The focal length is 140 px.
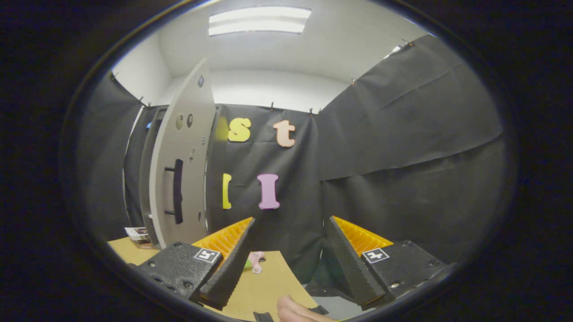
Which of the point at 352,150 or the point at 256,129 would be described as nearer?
the point at 352,150

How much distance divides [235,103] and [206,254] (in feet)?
4.587

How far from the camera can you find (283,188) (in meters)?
1.118

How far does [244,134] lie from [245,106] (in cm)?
32.8

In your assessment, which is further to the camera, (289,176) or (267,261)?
(289,176)

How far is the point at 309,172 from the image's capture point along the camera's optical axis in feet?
3.967

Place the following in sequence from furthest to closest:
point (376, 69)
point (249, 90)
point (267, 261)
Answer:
point (249, 90)
point (267, 261)
point (376, 69)

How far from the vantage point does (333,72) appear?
187.9cm

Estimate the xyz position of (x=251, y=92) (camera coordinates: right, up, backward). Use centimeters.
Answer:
(-47.6, 98.2, -152.1)

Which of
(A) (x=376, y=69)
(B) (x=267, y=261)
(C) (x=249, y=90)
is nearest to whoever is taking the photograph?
(A) (x=376, y=69)

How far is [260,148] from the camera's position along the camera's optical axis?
3.740ft

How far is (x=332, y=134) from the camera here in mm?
1056

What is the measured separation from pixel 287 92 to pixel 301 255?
6.834 feet

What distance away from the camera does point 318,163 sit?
1232mm

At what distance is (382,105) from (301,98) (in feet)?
4.279

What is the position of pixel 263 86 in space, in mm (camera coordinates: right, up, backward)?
(-348, 1142, -1596)

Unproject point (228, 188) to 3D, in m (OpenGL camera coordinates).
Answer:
(-0.467, -0.218, -0.998)

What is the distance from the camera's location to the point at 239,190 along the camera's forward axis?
39.98 inches

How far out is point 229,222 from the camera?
36.54 inches

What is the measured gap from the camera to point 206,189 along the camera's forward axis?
520mm

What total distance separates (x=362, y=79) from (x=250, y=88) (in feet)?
4.544

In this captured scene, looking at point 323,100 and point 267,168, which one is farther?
point 323,100

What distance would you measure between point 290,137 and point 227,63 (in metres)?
1.900
